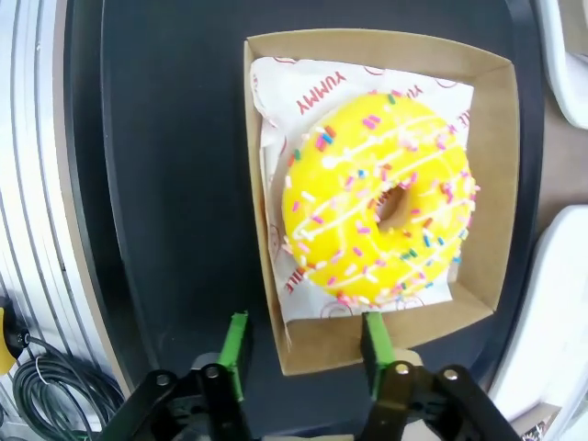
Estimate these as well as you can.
Figure out whether the spot at pixel 413,331 or the spot at pixel 398,377 is nearer the camera.
The spot at pixel 398,377
Would you say the spot at pixel 297,214 lies more than 75 mm from where the camera is?
Yes
camera to the spot at pixel 230,416 distance pls
Report lengths in millimetres.
About 77 mm
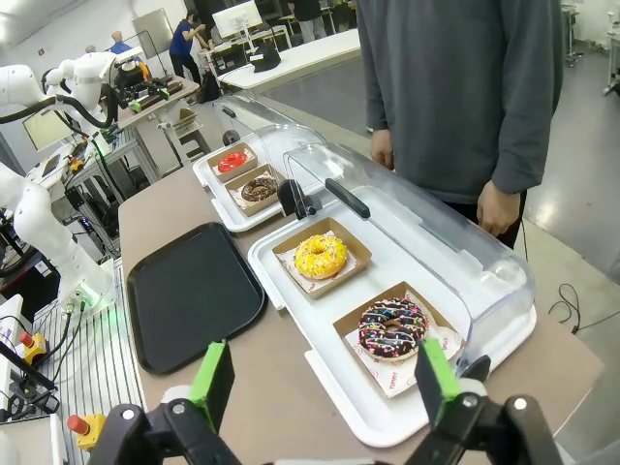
Figure out whether the spot at pixel 584,377 or the spot at pixel 103,185 is nearer the camera.
The spot at pixel 584,377
Would you say the spot at pixel 388,270 lies more than 1000 mm from where the camera is?
No
camera to the spot at pixel 399,112 distance pls
Report lengths in millimetres.
About 601 mm
